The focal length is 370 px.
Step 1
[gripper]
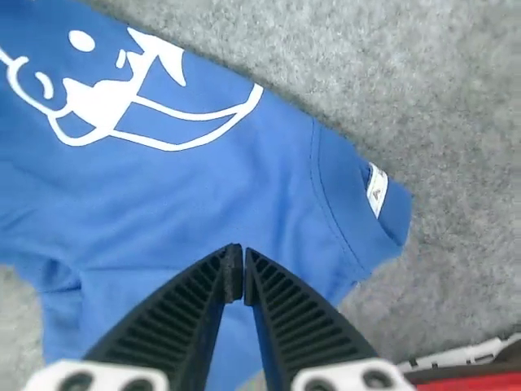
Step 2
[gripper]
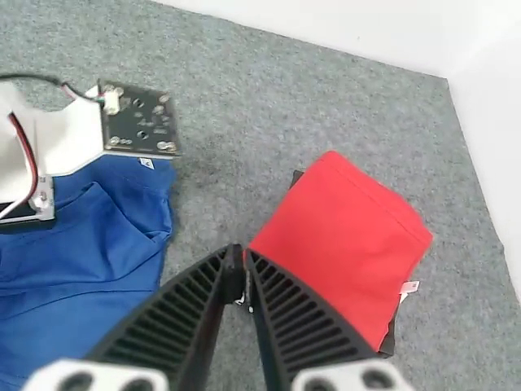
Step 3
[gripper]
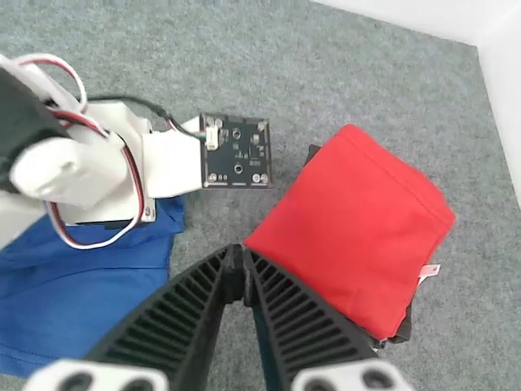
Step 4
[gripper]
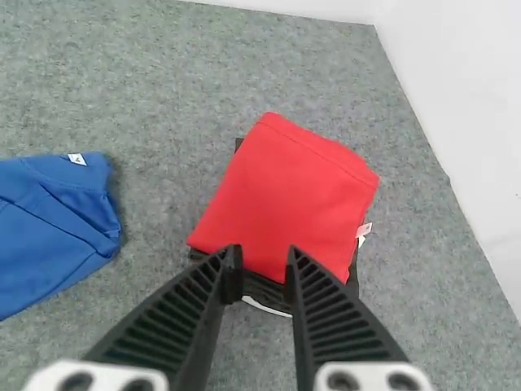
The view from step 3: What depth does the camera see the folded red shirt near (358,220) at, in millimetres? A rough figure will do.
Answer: About 329 mm
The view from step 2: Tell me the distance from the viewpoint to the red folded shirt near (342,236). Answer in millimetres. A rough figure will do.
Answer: About 348 mm
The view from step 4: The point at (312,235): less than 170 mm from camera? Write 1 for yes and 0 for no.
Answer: 0
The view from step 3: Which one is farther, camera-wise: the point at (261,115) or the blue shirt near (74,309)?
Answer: The point at (261,115)
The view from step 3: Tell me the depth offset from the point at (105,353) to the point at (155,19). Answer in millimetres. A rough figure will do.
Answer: About 329 mm
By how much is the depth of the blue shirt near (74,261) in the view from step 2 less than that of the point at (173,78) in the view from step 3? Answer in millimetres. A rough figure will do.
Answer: 79 mm
